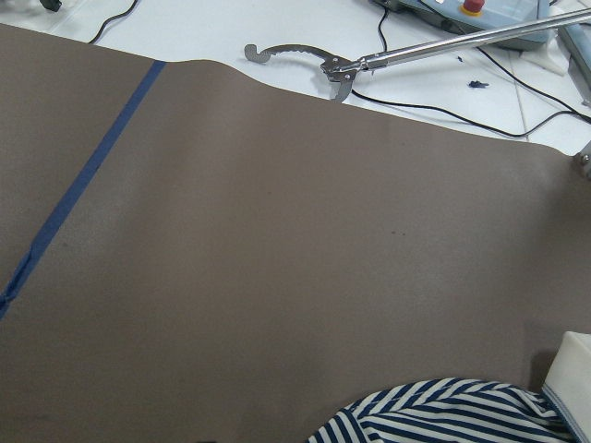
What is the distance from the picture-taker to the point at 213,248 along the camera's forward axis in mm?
267

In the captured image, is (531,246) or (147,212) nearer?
(147,212)

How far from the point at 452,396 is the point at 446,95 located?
455mm

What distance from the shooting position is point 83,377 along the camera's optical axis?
0.213 meters

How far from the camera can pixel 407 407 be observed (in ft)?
0.740

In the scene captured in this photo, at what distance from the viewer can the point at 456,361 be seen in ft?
0.809

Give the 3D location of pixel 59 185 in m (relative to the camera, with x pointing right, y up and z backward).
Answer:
(-0.153, 0.025, -0.278)

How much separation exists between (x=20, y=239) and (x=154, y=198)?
8.0 cm

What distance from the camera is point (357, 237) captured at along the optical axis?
0.945 ft

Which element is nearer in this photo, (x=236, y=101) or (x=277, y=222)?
(x=277, y=222)

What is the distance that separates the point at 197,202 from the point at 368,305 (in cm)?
13.0

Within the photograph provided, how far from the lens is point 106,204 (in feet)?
0.903

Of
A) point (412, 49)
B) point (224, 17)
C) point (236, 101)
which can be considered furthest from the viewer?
point (224, 17)

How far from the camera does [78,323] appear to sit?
0.228 metres

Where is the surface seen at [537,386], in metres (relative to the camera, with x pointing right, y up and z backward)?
(0.139, -0.093, -0.246)

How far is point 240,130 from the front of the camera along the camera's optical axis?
33.2 cm

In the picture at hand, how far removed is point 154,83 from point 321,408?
27.8 cm

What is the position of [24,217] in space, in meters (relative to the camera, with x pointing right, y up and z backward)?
(-0.166, 0.004, -0.261)

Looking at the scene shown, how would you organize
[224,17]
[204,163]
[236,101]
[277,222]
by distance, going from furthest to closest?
[224,17] → [236,101] → [204,163] → [277,222]

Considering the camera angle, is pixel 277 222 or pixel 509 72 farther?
pixel 509 72

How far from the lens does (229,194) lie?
29.4 centimetres

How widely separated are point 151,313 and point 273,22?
522 mm

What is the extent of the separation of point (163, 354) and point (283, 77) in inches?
16.31
